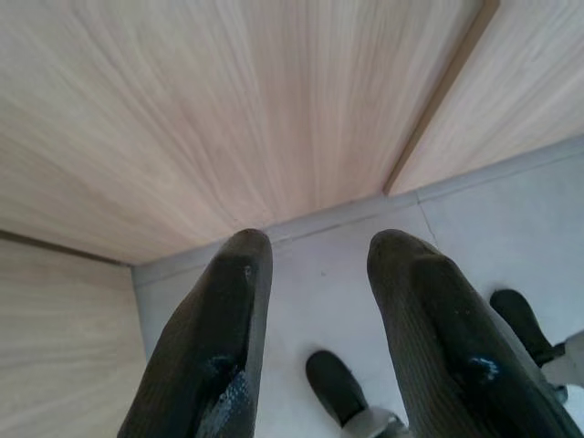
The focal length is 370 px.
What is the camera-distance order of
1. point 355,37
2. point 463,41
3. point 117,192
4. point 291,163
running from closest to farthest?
point 355,37 < point 463,41 < point 117,192 < point 291,163

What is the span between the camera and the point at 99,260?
22.05 inches

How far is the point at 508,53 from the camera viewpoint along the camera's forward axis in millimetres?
298

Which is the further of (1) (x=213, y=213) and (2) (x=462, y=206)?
(2) (x=462, y=206)

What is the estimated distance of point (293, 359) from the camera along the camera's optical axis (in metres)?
0.651

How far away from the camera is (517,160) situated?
28.11 inches

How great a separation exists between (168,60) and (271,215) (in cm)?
40.3

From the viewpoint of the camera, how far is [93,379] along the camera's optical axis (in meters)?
0.469

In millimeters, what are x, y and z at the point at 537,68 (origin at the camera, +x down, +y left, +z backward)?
(-137, -225, -341)

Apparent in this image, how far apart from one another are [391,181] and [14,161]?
1.593 feet

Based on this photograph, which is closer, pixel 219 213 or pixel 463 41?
pixel 463 41

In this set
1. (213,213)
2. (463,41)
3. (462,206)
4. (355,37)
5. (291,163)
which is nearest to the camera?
(355,37)

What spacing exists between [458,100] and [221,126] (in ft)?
0.754

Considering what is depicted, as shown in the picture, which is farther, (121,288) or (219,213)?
(121,288)

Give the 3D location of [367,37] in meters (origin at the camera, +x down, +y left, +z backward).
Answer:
(-0.118, -0.048, -0.244)

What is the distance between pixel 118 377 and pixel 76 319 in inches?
4.58

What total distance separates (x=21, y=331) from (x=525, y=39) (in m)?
0.538

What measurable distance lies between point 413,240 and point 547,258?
0.720 m

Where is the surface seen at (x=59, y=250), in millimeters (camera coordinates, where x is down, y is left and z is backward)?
(45, 304, -473)

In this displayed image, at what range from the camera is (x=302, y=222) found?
2.314ft

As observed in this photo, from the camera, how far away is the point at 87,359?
469mm

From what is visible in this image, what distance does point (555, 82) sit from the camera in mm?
388

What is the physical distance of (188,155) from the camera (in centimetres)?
32.3
